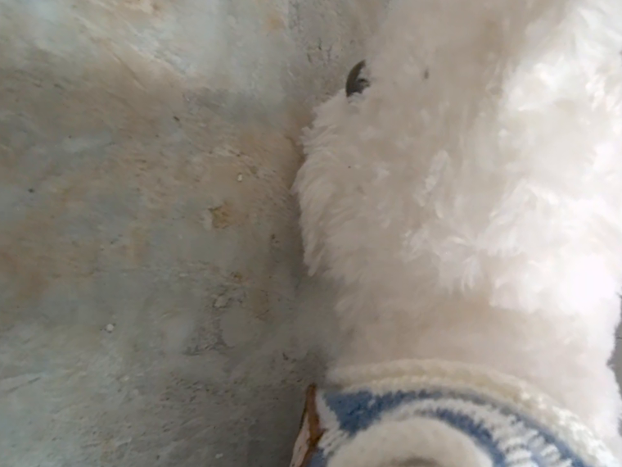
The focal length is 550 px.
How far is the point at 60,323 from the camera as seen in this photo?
142 millimetres

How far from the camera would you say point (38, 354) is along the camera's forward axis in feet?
0.457

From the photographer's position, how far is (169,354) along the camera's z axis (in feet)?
0.536

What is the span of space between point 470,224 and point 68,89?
0.094 metres

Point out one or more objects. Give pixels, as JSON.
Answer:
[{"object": "badge", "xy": [309, 440]}, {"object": "teddy bear", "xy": [481, 165]}]

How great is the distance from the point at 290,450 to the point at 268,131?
10.4 centimetres

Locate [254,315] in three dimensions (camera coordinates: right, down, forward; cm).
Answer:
(-1.6, 2.5, 18.5)

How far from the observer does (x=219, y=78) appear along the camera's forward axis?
168mm

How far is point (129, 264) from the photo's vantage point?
0.153 m

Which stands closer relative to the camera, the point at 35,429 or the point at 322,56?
the point at 35,429

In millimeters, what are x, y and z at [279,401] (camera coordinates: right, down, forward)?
(-8, 54, 196)

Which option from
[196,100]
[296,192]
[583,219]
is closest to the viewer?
[583,219]

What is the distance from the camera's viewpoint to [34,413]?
139 mm

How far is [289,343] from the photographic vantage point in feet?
0.648

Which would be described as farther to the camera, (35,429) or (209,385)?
(209,385)

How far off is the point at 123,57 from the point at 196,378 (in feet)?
0.271

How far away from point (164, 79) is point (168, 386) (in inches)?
3.01

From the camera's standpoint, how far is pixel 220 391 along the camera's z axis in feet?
0.582
